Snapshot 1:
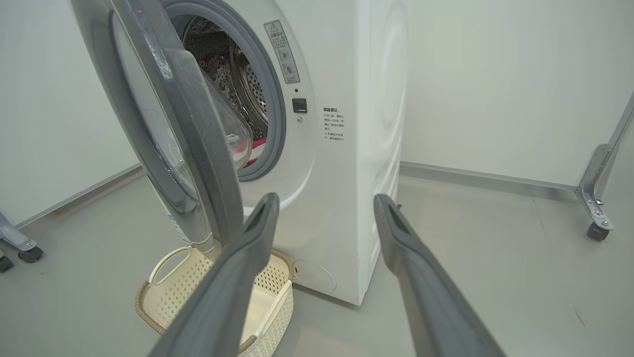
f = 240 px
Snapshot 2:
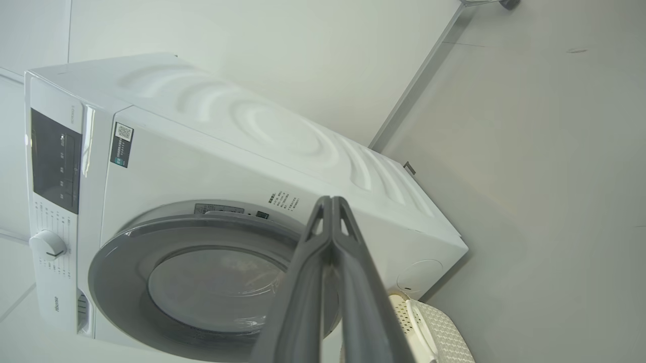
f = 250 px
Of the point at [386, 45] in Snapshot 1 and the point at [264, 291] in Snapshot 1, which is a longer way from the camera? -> It's the point at [264, 291] in Snapshot 1.
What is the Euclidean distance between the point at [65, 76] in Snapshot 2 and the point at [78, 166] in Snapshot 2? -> That's roughly 11 centimeters.
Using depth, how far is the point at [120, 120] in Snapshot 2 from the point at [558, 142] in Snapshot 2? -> roughly 60 centimeters
